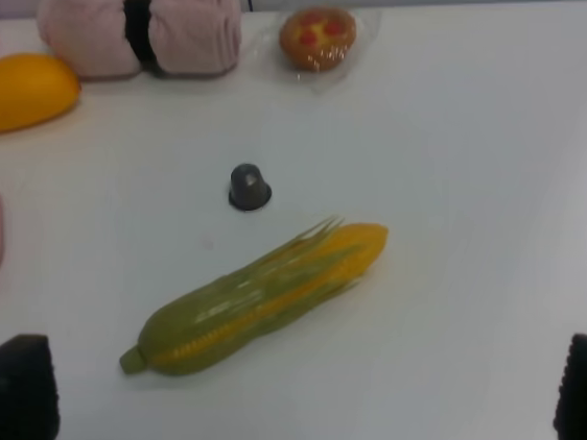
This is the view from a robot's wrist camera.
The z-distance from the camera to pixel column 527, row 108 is 55.4 centimetres.
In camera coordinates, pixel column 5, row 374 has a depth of 10.0 centimetres.
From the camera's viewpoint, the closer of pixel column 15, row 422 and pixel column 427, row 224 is pixel column 15, row 422.
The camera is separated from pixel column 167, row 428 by 40.5 centimetres.
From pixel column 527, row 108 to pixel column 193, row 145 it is 29.2 centimetres.
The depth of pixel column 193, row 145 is 56.0 centimetres.
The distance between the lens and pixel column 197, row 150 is 55.5 centimetres.
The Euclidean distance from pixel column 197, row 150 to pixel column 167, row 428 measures 24.4 centimetres.
